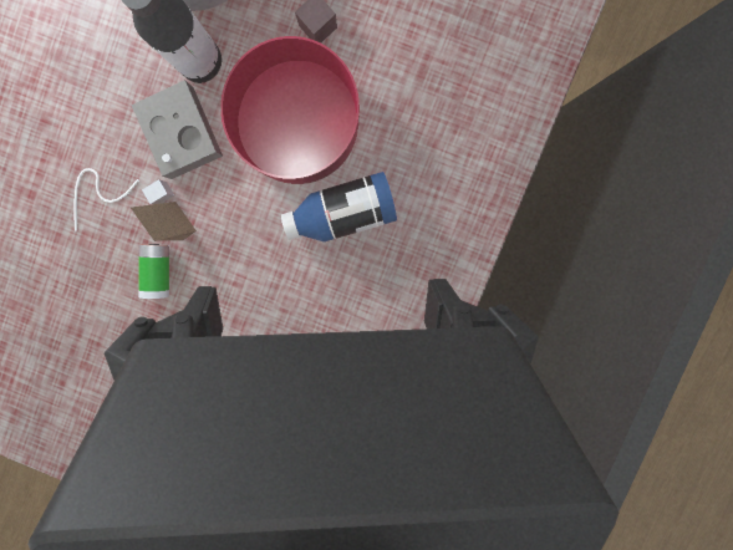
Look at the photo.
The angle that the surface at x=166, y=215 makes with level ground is 74 degrees.
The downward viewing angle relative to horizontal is 85 degrees.
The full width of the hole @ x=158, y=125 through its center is 0.021m.
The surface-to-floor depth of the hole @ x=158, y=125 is 0.003m.
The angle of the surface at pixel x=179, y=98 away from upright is 90 degrees.
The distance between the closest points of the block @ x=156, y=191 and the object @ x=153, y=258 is 0.046m.
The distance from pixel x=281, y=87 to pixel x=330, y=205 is 0.159m.
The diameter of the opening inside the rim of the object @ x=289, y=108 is 0.140m.
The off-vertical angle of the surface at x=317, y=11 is 90 degrees.
